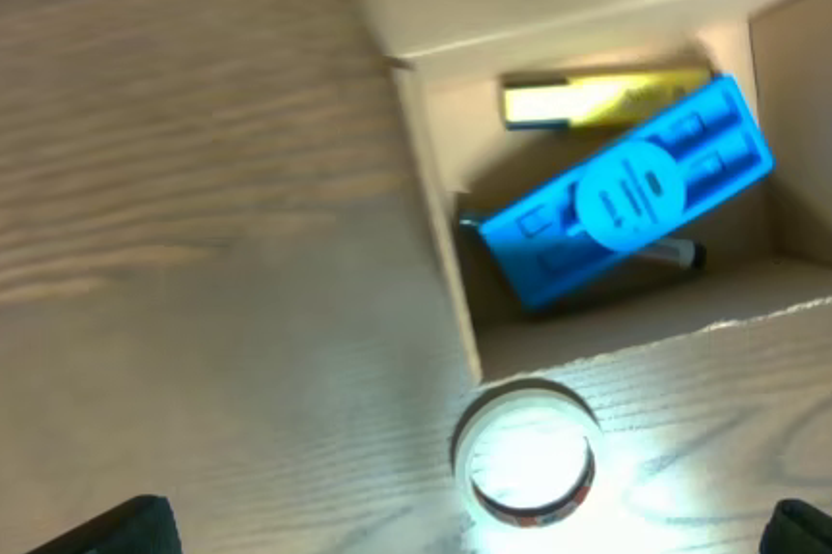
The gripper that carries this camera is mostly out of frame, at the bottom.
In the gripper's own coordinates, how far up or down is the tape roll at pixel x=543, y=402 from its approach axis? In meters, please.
It's 0.135 m down.

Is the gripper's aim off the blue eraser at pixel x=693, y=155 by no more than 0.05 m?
no

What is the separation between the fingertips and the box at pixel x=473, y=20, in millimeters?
It's 200 mm.

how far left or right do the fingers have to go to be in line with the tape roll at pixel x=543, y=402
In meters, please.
0.046 m to the right.

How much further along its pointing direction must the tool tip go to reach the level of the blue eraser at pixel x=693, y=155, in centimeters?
Around 23.7 cm to go.

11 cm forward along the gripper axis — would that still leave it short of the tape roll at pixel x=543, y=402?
yes

